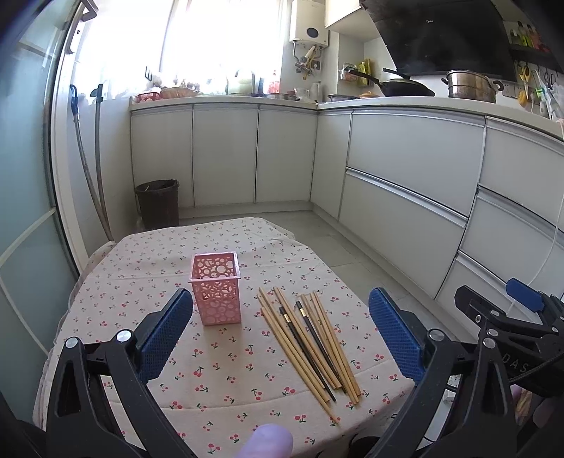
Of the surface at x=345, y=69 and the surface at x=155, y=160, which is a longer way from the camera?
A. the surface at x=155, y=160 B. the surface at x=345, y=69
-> B
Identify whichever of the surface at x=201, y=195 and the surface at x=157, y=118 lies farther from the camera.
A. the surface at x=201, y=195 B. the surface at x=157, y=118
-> A
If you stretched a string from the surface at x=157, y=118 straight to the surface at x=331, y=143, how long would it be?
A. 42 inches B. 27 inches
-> A
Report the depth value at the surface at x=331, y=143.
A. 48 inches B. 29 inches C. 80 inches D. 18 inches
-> A
